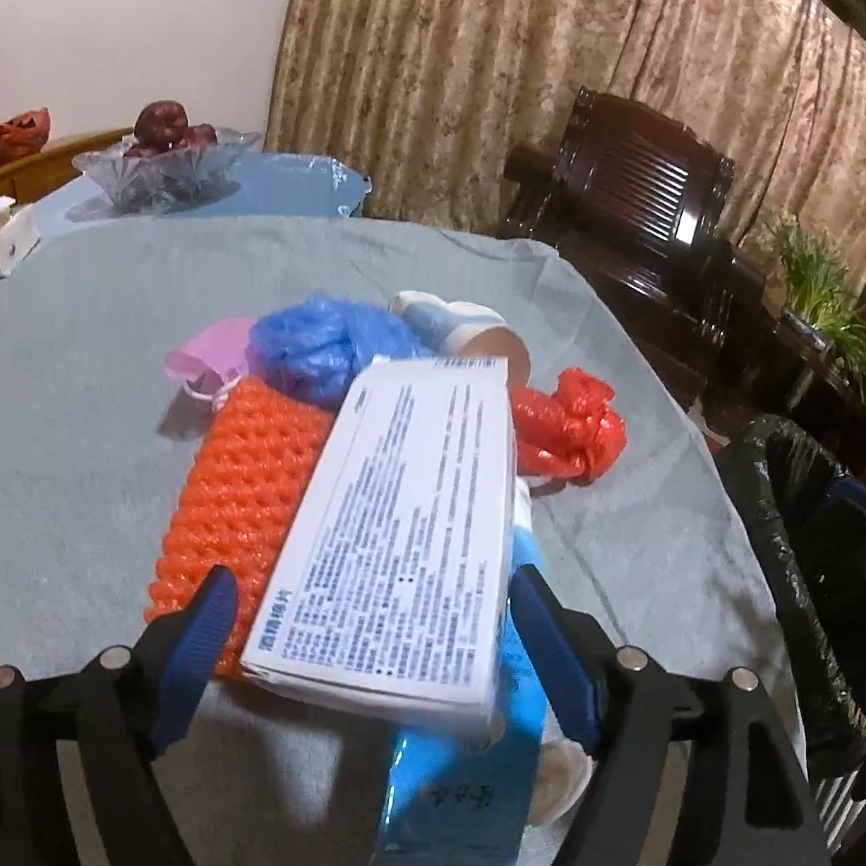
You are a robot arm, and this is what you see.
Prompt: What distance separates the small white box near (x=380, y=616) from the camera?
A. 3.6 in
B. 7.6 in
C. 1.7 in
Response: A.

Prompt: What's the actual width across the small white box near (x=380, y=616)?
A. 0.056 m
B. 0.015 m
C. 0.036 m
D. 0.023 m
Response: A.

